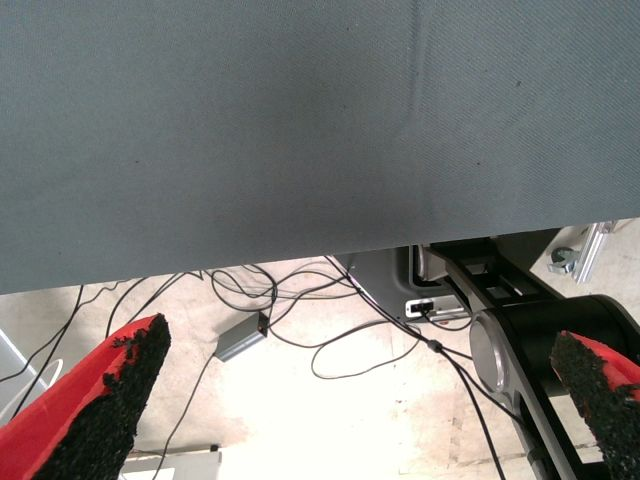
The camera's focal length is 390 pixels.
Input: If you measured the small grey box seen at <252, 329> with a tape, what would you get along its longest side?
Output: 8.9 inches
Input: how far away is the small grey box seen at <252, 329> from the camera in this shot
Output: 53.2 inches
